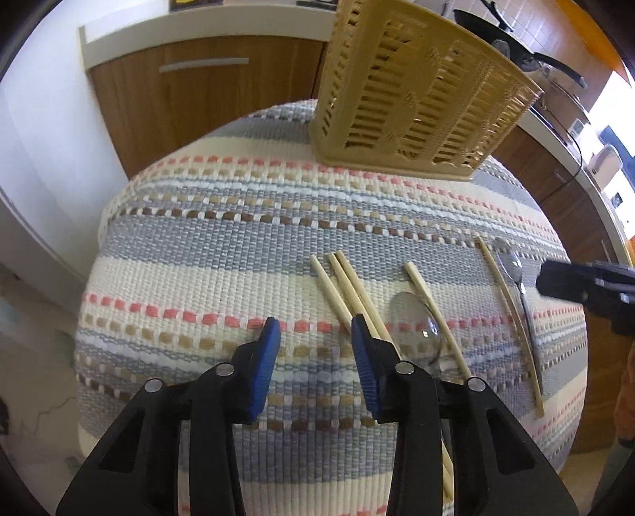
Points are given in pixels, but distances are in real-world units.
As the crow flies, the point at (x=118, y=248) to the point at (x=410, y=125) is 9.0 inches.
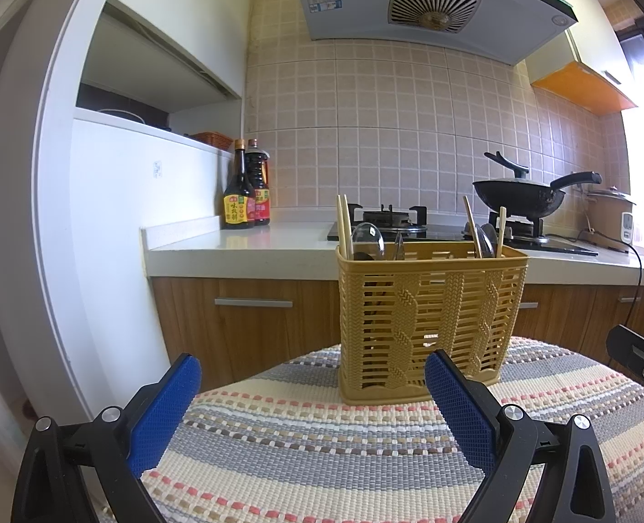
As the crow flies, the point at (x=338, y=42) to the point at (x=461, y=95) is 20.5 inches.
